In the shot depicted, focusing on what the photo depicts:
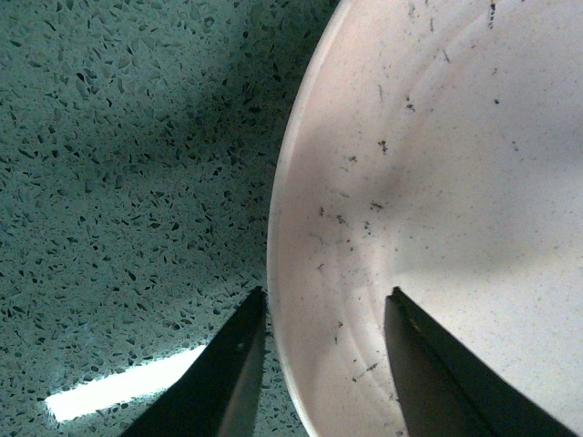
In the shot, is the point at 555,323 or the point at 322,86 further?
the point at 555,323

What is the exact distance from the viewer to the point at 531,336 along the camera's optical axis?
4.79 inches

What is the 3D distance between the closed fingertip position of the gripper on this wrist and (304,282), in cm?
0.9

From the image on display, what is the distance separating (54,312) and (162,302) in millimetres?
33

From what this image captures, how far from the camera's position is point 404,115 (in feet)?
0.344

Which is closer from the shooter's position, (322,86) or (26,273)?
(322,86)

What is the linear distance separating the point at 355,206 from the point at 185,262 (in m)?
0.054

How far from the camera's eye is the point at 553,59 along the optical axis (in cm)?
10.6

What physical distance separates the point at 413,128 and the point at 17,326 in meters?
0.133

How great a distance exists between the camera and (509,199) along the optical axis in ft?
0.370

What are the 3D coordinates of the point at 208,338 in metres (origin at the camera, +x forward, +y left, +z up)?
(0.115, 0.026, -0.036)

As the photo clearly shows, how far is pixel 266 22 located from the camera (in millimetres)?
100

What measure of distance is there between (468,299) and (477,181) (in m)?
0.038

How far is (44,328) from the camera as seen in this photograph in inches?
4.35

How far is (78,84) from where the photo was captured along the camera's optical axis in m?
0.099

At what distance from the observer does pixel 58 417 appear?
0.116m

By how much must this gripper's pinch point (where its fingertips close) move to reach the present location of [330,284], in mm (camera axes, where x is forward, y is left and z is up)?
(10, -3, 3)

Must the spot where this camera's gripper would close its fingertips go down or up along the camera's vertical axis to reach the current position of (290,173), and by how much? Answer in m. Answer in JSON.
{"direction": "up", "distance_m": 0.033}

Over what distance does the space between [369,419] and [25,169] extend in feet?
0.421

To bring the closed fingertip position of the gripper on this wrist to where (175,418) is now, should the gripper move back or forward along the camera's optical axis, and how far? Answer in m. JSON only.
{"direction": "back", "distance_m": 0.045}

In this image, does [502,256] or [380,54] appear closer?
[380,54]

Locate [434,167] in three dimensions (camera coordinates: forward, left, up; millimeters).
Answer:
(109, -43, 17)

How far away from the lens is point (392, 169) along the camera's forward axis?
0.108 metres

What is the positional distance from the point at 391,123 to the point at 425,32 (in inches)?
0.99

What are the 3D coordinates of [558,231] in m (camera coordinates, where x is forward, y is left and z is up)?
(0.115, -0.086, -0.003)
